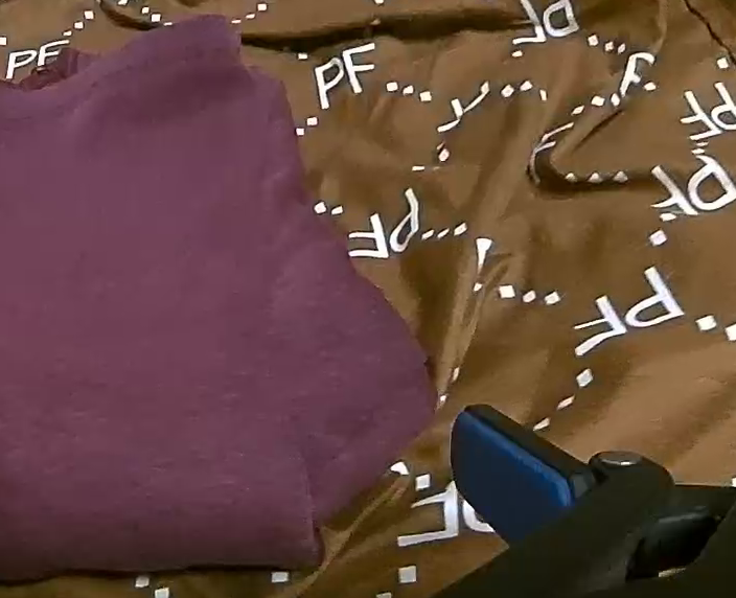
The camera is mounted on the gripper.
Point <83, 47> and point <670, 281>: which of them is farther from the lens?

point <83, 47>

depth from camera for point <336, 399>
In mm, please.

215

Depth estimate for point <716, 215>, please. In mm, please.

231

